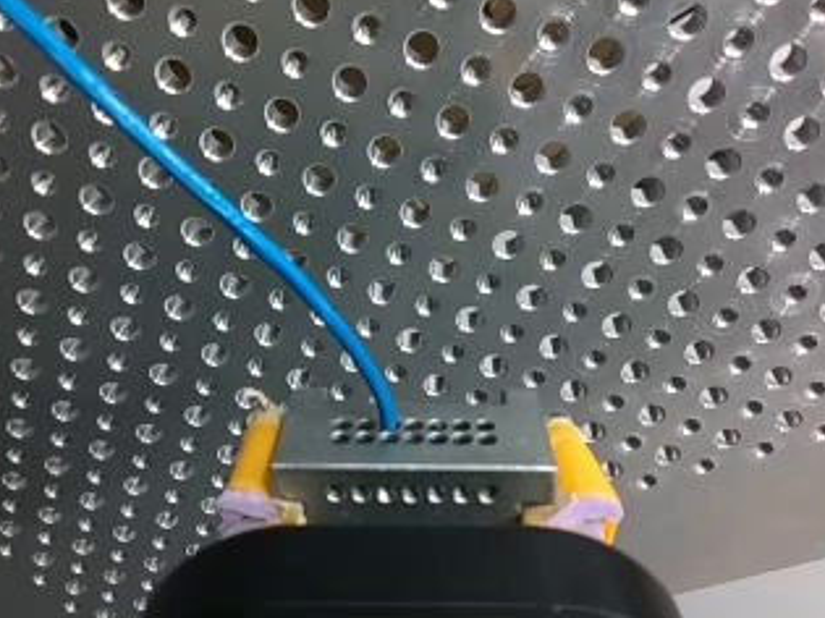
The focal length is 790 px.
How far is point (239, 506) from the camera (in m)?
0.113
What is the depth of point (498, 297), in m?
0.238
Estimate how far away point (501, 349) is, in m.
0.249
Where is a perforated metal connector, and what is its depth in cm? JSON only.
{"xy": [457, 470], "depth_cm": 11.2}
